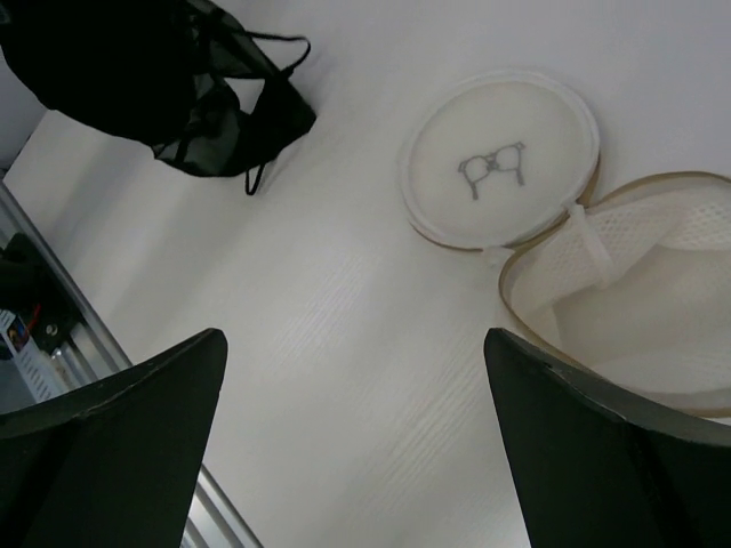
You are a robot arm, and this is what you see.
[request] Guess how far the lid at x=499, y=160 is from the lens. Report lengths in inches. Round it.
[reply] Roughly 15 in from the viewpoint.
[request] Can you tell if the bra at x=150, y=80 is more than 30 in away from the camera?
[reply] no
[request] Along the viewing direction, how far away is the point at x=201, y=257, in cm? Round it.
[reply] Its depth is about 48 cm.
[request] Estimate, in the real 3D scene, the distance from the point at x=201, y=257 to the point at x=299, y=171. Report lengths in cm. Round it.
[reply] Approximately 14 cm.
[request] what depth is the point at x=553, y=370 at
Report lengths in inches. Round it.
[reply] Depth: 4 in.
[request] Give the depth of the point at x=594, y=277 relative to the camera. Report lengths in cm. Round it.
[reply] Somewhere near 28 cm.
